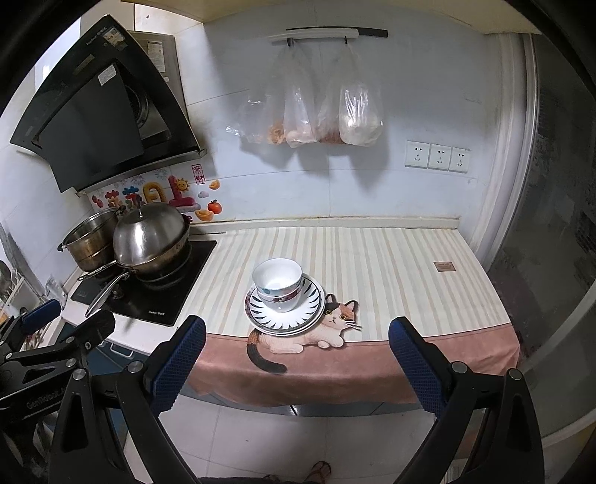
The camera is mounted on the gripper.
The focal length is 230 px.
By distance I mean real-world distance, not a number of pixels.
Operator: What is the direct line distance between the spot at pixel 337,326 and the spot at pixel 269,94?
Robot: 68.6 cm
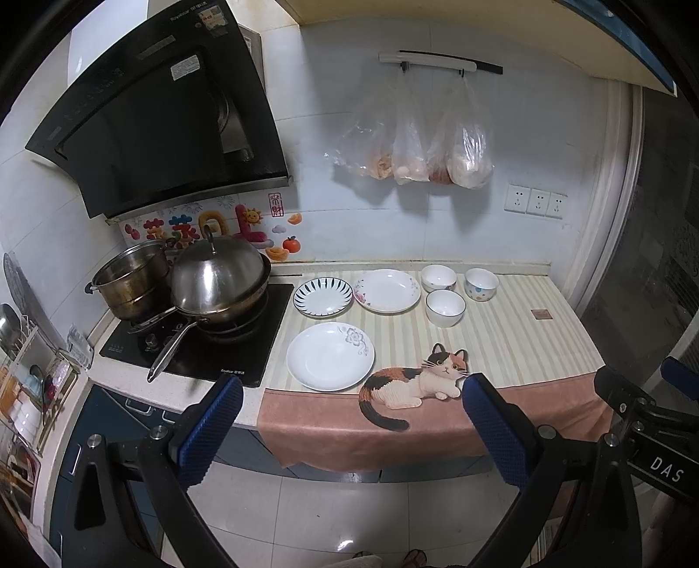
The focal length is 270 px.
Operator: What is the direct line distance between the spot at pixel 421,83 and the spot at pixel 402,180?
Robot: 30.5 cm
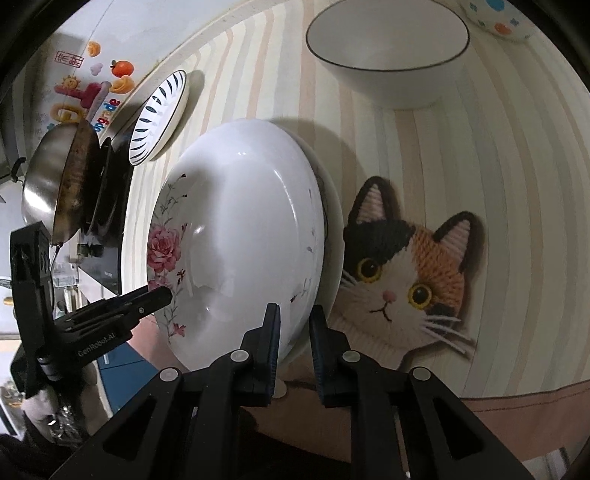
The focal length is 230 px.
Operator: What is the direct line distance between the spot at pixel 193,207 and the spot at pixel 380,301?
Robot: 19.4 cm
